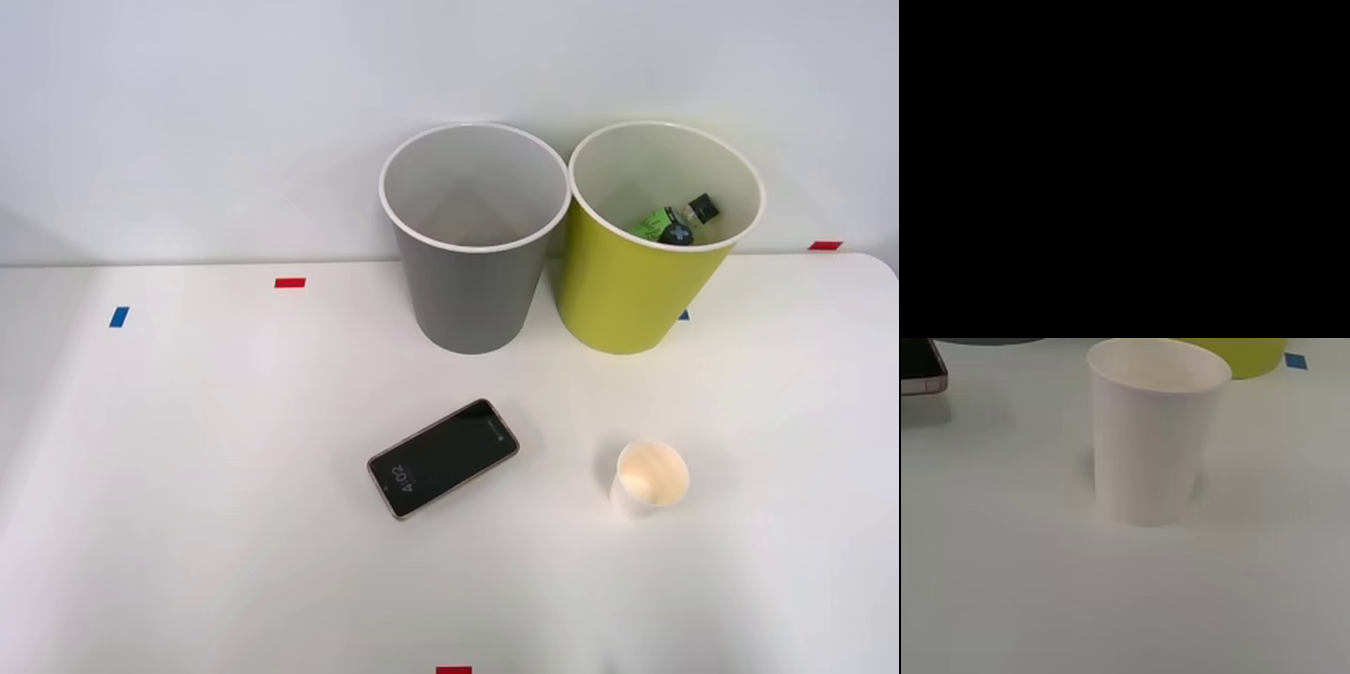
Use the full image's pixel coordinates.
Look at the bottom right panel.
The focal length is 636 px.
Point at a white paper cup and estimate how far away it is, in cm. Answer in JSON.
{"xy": [1157, 428], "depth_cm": 29.5}
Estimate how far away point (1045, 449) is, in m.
0.396
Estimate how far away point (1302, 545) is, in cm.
33.8
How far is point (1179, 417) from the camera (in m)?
0.293
